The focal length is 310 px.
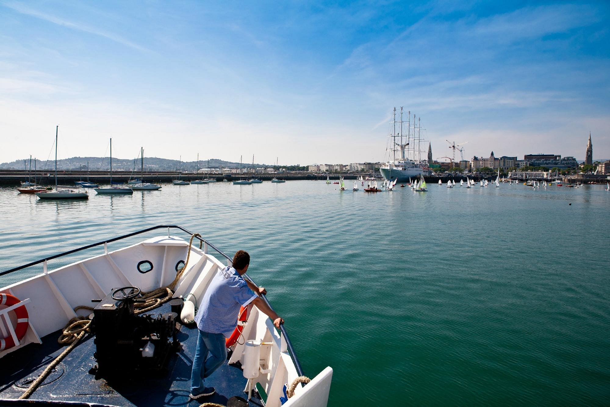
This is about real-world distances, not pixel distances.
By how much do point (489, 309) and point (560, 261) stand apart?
10.2 m

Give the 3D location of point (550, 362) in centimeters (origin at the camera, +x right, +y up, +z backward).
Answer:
(597, -385, -763)

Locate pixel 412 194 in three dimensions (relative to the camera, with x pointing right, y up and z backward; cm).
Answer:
(2571, 227, -7538)

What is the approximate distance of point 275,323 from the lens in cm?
387

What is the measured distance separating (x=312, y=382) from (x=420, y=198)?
6355 centimetres

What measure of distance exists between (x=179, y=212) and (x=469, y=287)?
32620 mm

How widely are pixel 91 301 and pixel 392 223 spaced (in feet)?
88.4

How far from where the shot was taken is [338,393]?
645 centimetres

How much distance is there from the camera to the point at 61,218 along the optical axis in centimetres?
3120

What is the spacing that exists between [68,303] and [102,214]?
111ft

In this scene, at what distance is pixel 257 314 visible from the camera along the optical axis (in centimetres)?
524

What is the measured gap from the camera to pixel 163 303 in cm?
693

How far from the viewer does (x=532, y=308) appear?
10719 millimetres

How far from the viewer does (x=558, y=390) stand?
22.0ft

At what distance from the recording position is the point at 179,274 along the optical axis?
7.30 metres

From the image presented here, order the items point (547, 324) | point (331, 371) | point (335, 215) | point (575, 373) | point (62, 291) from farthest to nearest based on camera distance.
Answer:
point (335, 215), point (547, 324), point (575, 373), point (62, 291), point (331, 371)

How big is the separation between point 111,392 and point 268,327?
228 centimetres

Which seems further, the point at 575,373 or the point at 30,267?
the point at 30,267

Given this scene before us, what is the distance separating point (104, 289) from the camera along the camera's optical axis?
261 inches

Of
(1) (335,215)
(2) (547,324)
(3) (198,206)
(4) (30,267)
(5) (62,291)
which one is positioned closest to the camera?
(5) (62,291)

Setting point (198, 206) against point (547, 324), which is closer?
point (547, 324)

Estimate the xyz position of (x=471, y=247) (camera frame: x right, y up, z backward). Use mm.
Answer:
(10525, -2803, -19922)

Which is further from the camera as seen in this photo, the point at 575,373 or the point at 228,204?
the point at 228,204
